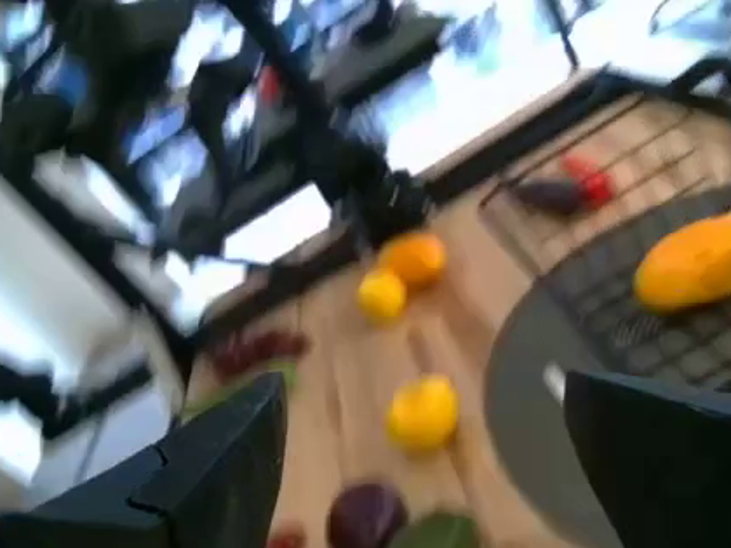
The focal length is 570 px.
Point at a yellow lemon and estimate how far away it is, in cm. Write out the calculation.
Position in the image: (383, 294)
Opposite edges: (364, 277), (399, 311)
Size in the image = √((399 − 364)² + (311 − 277)²) = 49 px
True size ≈ 5.5 cm
Depth = focal length × true size ÷ size in the image = 570 × 5.5 ÷ 49 = 64.0 cm
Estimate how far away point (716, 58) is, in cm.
64.5
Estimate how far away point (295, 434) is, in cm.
58.3
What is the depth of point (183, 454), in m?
0.07
